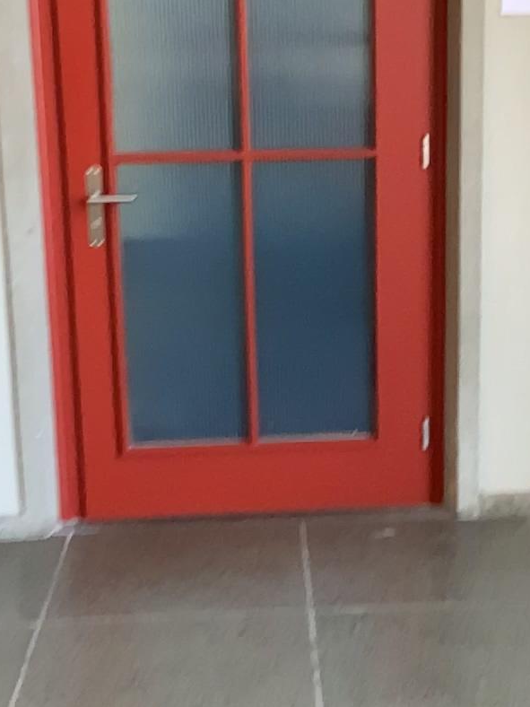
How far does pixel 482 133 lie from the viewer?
404cm

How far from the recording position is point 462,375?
4.22 m

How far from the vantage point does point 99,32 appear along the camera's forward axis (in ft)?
13.3

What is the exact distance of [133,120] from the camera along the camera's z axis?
4.12 meters

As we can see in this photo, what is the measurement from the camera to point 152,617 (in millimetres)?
3708

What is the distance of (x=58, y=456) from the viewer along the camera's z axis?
14.1 ft

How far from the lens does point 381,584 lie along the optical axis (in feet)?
12.7

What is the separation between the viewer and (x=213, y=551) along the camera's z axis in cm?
415

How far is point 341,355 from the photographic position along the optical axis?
431 cm
